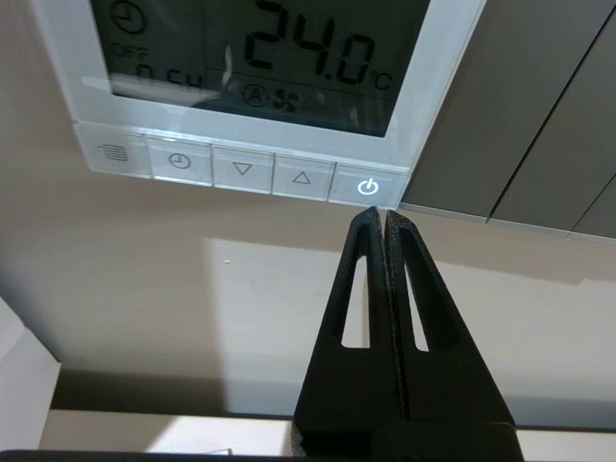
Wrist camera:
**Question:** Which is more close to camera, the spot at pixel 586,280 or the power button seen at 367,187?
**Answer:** power button seen at 367,187

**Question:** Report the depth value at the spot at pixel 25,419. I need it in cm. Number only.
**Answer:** 22.0

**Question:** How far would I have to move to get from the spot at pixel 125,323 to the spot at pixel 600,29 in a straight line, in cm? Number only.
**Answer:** 22.8

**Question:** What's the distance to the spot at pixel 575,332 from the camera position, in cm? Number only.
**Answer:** 21.7

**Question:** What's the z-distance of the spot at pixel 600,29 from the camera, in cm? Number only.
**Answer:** 8.7

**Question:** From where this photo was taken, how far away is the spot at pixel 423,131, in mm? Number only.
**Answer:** 105

